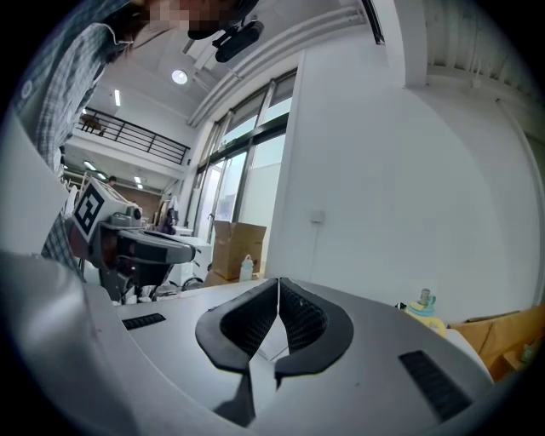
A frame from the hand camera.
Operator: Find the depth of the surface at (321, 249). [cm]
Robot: 77.7 cm.
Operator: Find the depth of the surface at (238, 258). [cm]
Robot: 92.3 cm.
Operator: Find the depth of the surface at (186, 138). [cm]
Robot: 395.2 cm.
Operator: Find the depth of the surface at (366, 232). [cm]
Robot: 63.2 cm.
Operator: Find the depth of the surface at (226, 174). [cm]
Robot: 234.2 cm.
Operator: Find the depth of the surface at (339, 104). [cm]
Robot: 83.5 cm.
